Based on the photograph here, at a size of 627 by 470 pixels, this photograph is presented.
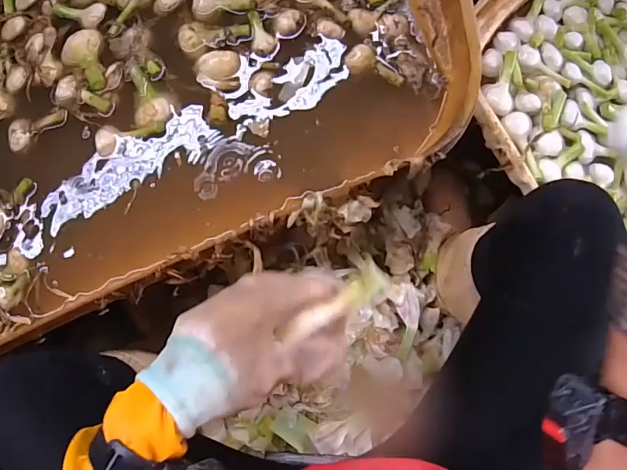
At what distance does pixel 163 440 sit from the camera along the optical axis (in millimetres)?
269

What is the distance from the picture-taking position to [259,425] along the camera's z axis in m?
0.676

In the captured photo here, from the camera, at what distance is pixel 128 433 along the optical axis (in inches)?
10.42

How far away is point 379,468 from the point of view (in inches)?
14.85

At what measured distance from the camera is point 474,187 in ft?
2.716

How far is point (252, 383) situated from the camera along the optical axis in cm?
30.0
